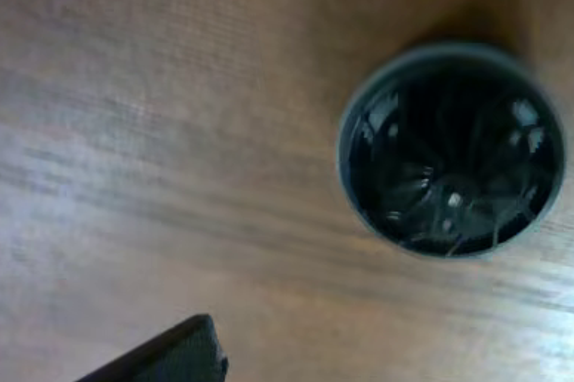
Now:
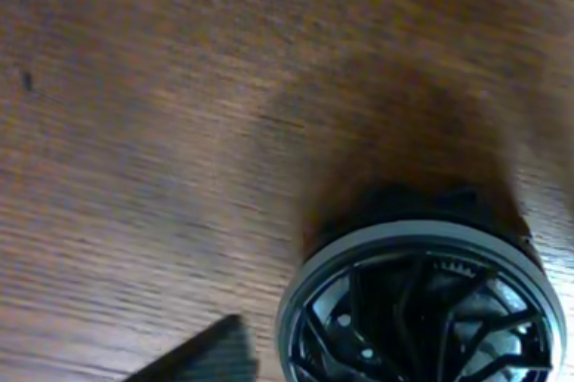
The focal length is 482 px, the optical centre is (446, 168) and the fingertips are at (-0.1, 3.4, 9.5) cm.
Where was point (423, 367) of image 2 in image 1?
[457, 156]
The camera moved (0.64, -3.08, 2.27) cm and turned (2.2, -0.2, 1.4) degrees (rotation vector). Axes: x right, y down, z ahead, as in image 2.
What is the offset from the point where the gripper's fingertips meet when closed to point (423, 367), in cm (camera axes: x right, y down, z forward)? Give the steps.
In image 1: (457, 156)
Lens distortion: small
Corrected for the turn = (457, 156) rotated by (-2.2, 0.2, -1.4) degrees = (459, 174)
Shift in y = 174 - 367 = -193 px
Pixels from centre = 174 - 168 = 6 px
Depth = (focal length · move down - pixels from centre · move ahead) / shift = (482 · (-3.08) - 6 · 2.27) / (-193) = (-1484.56 - 13.62) / (-193) = -1498.18 / (-193) = 7.8 cm
Right of the camera = (x - centre x) · depth / focal length = (423 - 446) · 7.8 / 482 = -0.4 cm
Down from the camera = (y - centre y) · depth / focal length = (367 - 168) · 7.8 / 482 = 3.2 cm
From the fingertips = (right, down, depth) - fingertips = (-0.4, 3.2, 7.8) - (-0.1, 3.4, 9.5) = (-0.3, -0.2, -1.7) cm
Between the fingers? yes
